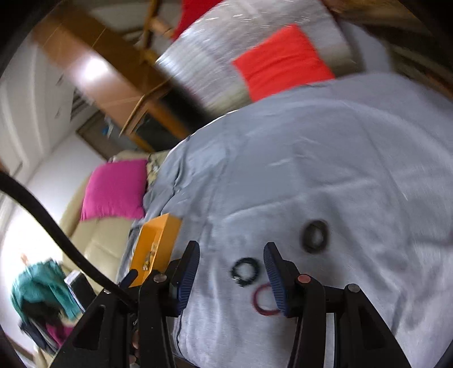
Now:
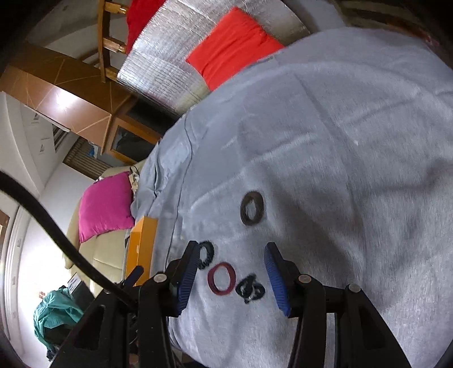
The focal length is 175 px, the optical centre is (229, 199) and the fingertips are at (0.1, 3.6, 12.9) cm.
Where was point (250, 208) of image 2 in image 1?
[314, 237]
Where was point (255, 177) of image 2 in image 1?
[316, 206]
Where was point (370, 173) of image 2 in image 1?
[413, 226]
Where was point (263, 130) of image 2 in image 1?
[322, 160]
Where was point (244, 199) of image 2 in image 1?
[306, 225]
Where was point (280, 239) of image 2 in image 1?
[337, 270]
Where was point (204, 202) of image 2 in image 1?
[248, 216]
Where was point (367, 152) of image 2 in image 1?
[412, 207]
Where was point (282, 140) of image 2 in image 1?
[343, 176]
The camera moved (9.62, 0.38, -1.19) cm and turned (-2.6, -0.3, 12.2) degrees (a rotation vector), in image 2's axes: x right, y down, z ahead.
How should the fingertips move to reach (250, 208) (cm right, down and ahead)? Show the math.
Same point in image 1: (314, 237)
Lens distortion: too large to triangulate
Depth by eye ≈ 24.0 cm
Right of the camera = (x − centre x) × depth ÷ focal length = (250 − 229) × 24.0 ÷ 175 = 2.9 cm
Down from the camera = (y − centre y) × depth ÷ focal length = (208 − 199) × 24.0 ÷ 175 = 1.2 cm
From the fingertips = (right, down, depth) − fingertips = (2.9, 1.2, 24.0) − (0.1, 3.6, 12.9) = (2.8, -2.4, 11.1) cm
Between the fingers? no
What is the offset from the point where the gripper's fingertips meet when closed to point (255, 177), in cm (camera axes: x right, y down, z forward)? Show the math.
Same point in image 1: (316, 206)
Lens distortion: too large to triangulate
Depth by eye ≈ 26.5 cm
Right of the camera = (x − centre x) × depth ÷ focal length = (255 − 229) × 26.5 ÷ 175 = 3.9 cm
Down from the camera = (y − centre y) × depth ÷ focal length = (177 − 199) × 26.5 ÷ 175 = -3.3 cm
From the fingertips = (right, down, depth) − fingertips = (3.9, -3.3, 26.5) − (0.1, 3.6, 12.9) = (3.8, -6.9, 13.6) cm
Between the fingers? no
